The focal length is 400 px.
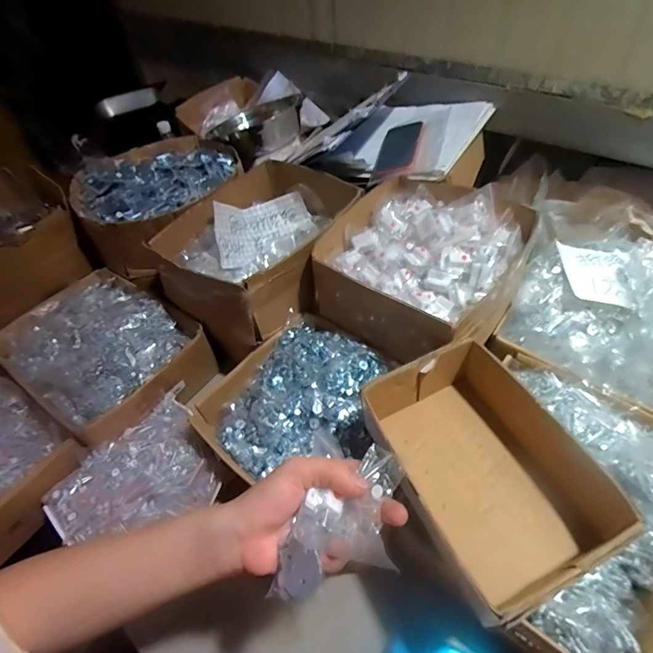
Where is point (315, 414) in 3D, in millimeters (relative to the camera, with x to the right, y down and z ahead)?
(-15, 126, 578)

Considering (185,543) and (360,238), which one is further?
(360,238)

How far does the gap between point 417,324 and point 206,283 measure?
33.4 centimetres

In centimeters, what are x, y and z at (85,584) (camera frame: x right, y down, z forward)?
(-19.7, 21.1, 33.0)

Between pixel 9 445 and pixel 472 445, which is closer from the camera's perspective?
pixel 472 445

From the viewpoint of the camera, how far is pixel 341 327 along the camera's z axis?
68.2 cm

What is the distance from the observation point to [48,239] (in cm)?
76.6

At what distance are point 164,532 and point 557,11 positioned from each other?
91.2 cm

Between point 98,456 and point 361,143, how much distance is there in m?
0.778

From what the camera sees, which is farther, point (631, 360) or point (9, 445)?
point (9, 445)

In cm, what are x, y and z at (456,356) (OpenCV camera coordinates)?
(16.8, 3.9, 51.9)

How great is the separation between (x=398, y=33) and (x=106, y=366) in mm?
847

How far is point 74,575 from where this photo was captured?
33.3 centimetres

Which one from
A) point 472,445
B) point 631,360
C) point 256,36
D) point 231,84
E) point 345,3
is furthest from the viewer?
point 231,84

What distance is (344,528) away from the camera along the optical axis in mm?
310

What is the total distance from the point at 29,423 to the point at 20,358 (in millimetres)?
122

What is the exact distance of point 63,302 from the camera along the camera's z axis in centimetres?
79.7

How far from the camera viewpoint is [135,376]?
2.161ft

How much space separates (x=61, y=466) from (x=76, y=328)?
0.796ft

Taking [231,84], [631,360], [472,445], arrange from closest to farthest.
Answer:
1. [472,445]
2. [631,360]
3. [231,84]

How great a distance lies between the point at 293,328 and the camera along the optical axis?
0.672m

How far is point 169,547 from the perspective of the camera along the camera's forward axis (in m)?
0.326

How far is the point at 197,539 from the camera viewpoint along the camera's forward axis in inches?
12.71
